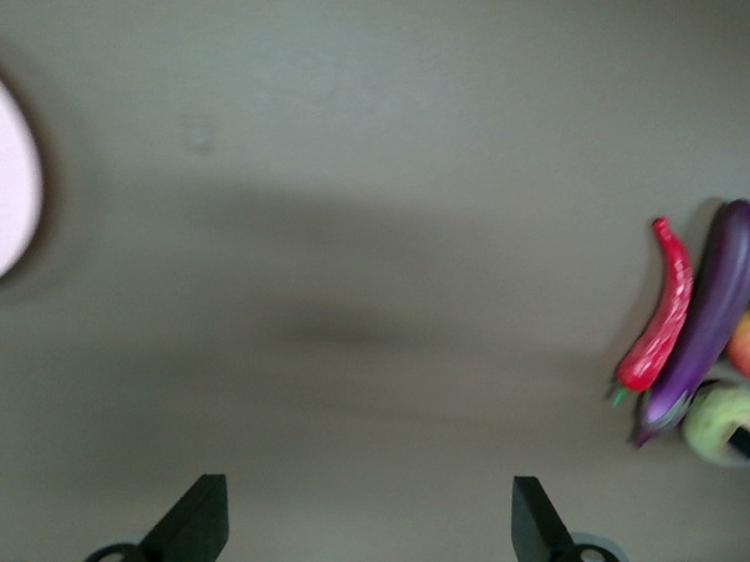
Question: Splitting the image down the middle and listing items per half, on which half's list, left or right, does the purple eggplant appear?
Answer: right

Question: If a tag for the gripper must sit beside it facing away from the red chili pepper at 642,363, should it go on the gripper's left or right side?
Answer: left

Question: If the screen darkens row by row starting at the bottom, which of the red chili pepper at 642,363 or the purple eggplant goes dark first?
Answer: the red chili pepper

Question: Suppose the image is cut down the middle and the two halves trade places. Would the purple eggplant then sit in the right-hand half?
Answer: no

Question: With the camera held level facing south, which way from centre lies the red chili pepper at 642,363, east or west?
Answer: west

